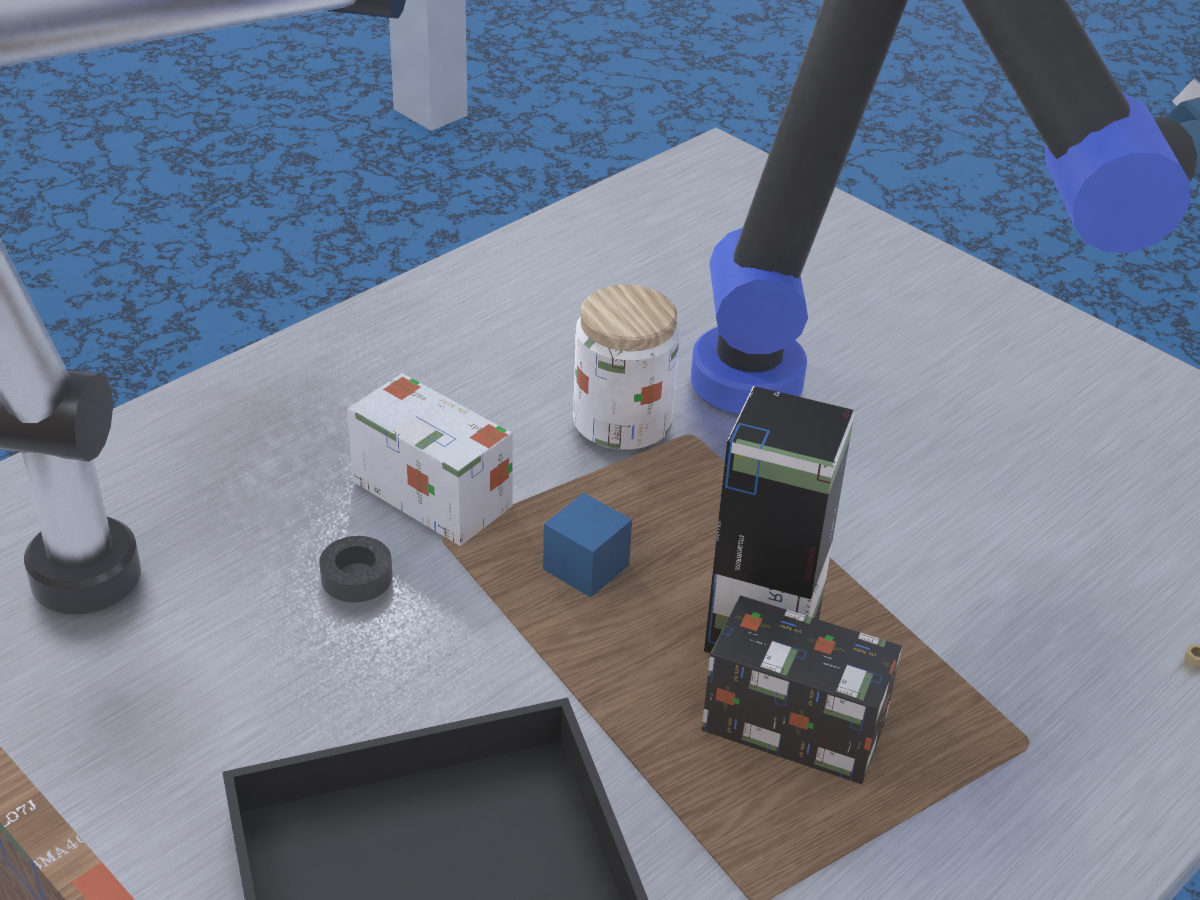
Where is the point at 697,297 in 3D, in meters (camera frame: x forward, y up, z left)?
(1.622, 0.152, -0.097)

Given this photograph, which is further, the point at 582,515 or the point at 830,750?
the point at 582,515

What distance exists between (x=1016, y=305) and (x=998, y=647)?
484 millimetres

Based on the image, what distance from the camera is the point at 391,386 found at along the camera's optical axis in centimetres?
135.7

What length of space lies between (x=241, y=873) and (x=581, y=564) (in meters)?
0.368

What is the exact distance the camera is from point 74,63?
153.11 inches

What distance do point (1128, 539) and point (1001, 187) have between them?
2.363 meters

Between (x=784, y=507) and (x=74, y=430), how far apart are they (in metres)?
0.500

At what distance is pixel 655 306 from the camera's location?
4.554 ft

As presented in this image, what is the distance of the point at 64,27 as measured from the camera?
97.8 centimetres

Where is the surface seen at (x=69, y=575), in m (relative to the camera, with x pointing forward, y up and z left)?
(1.240, -0.095, 0.403)

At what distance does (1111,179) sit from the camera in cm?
110.2

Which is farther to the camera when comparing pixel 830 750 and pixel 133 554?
pixel 133 554

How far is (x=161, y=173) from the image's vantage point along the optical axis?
11.521 ft

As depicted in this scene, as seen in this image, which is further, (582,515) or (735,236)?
(735,236)

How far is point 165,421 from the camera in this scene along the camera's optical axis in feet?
4.730

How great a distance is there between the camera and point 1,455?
2775mm

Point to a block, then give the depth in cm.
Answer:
(587, 544), 126.3 cm
